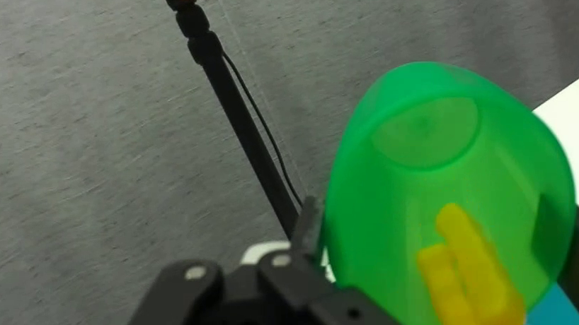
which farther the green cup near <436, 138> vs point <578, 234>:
the green cup near <436, 138>
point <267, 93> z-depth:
1.023 m
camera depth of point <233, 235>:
1.040 m
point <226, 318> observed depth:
0.112 m
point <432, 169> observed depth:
0.192 m
